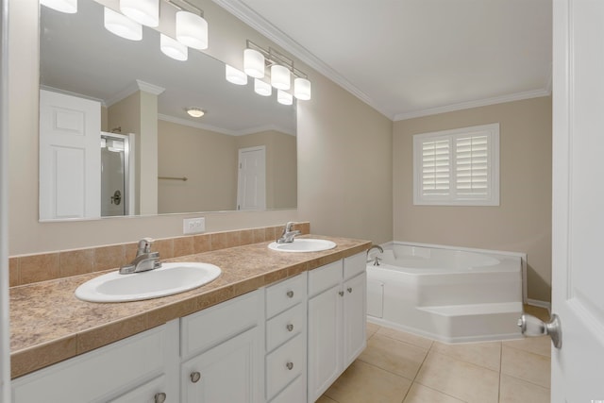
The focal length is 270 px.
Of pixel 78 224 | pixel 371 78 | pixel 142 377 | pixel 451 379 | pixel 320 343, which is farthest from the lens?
pixel 371 78

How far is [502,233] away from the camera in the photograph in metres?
3.30

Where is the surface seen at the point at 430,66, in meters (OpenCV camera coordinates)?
(1.24, -1.30, 2.57)

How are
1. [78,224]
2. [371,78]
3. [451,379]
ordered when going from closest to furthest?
[78,224]
[451,379]
[371,78]

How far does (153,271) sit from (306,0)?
5.95 feet

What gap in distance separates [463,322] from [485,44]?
2.34 m

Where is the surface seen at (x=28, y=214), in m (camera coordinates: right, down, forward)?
(-1.03, 0.05, 1.01)

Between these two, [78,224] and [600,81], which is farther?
[78,224]

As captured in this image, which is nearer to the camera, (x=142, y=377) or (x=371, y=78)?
(x=142, y=377)

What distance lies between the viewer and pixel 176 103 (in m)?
1.51

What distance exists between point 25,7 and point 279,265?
1.42 m

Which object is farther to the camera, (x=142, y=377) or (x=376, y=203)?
(x=376, y=203)

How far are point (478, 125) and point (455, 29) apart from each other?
6.00ft

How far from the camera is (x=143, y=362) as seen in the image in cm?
76

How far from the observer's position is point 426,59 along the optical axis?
2451 millimetres

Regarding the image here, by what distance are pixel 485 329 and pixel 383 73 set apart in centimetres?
257

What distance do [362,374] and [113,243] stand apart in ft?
5.84

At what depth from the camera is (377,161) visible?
3.62 meters

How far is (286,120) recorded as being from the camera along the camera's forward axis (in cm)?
220

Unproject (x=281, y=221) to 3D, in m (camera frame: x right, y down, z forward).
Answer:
(-0.16, 0.16, 2.14)

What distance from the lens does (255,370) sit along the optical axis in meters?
1.11

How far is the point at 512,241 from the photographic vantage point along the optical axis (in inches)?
128

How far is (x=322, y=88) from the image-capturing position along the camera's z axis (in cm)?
255
